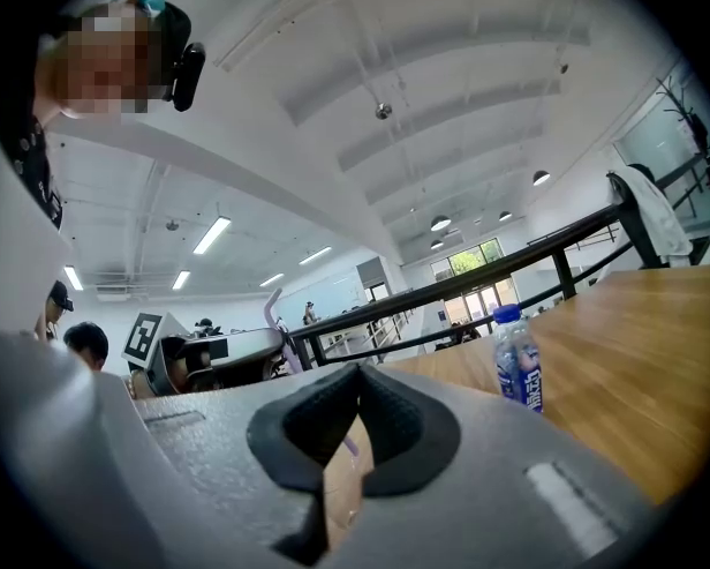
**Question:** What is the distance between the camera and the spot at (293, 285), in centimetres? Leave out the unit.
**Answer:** 599.5

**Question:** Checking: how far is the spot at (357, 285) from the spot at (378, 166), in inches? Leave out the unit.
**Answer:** 131.1

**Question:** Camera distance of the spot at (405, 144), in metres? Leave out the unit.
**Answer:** 2.901

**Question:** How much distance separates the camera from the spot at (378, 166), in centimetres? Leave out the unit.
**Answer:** 335.9

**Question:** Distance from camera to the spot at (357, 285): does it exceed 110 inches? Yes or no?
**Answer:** yes

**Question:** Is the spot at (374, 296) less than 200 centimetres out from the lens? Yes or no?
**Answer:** no

